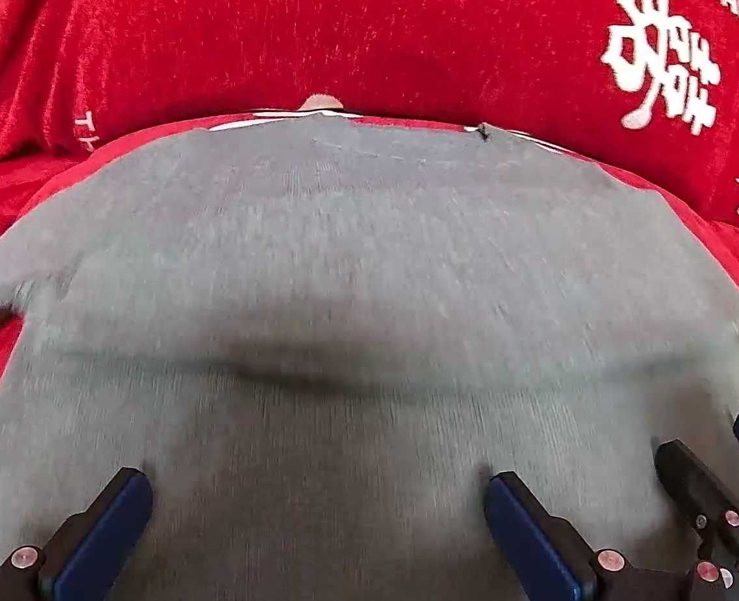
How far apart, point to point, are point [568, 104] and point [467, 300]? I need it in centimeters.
29.3

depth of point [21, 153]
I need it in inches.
11.8

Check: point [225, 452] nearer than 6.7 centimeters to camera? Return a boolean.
false

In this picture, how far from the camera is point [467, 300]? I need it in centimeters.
15.9

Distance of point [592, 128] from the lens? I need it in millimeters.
334

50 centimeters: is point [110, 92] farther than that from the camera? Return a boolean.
false

